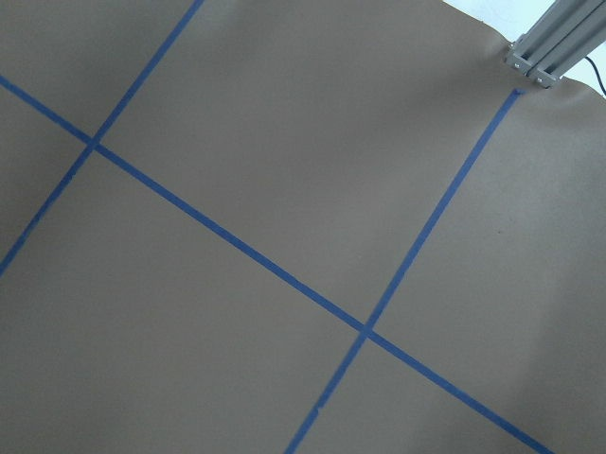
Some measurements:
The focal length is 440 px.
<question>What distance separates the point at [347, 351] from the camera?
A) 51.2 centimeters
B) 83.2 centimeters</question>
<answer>A</answer>
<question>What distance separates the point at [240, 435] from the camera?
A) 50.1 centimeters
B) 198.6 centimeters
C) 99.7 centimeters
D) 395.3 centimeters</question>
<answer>A</answer>
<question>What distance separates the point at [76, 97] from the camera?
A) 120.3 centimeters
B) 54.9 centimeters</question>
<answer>B</answer>
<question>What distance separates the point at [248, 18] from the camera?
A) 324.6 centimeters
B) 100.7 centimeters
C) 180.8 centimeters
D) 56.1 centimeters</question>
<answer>D</answer>
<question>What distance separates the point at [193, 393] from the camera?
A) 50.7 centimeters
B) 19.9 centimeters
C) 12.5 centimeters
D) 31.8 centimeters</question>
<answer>A</answer>
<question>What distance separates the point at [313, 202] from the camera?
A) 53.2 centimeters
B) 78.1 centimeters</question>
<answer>A</answer>
